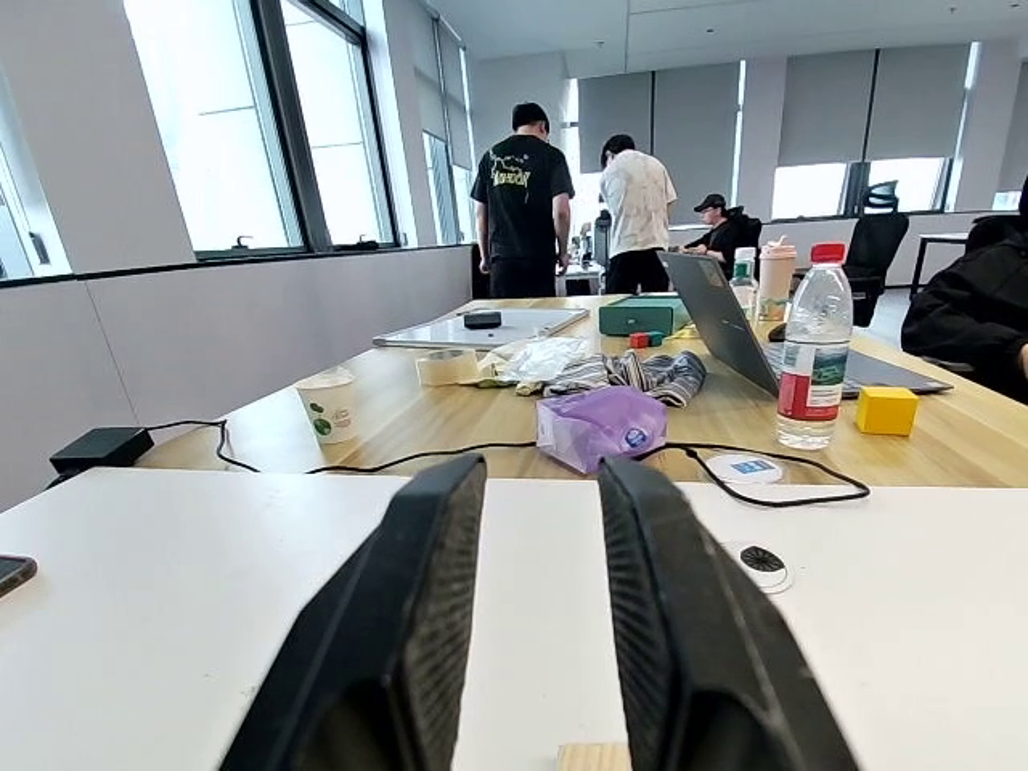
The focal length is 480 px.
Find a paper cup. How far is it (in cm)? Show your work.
Location: (326, 392)
Edge pixels: (309, 416), (352, 398)
Apparent size = sqrt((352 - 309)^2 + (416 - 398)^2) = 47 px
True size: about 6.0 cm
Depth = focal length * true size / apparent size = 480 * 6.0 / 47 = 61.3 cm
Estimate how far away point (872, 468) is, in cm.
51.6
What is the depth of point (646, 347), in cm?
110.9
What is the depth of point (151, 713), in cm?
27.0
